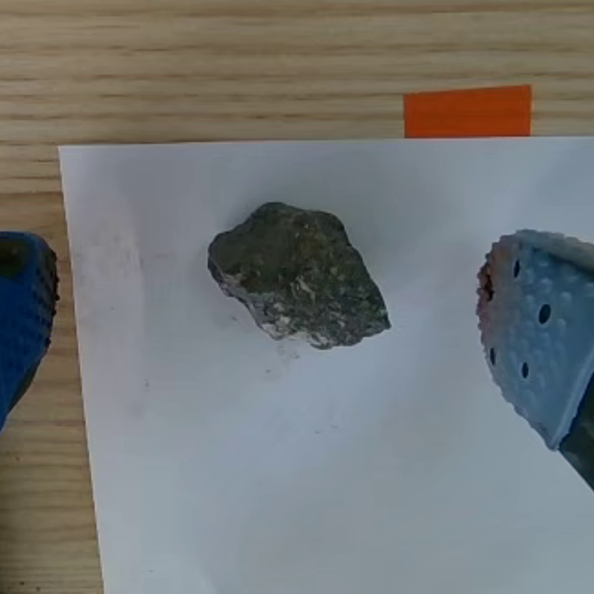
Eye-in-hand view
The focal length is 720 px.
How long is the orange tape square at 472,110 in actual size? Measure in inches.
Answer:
0.8 in end to end.
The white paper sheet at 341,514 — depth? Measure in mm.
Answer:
146 mm from the camera.
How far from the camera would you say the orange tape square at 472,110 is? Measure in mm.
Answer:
Approximately 115 mm.
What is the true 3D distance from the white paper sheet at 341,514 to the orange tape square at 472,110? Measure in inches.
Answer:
That's roughly 3.3 in.
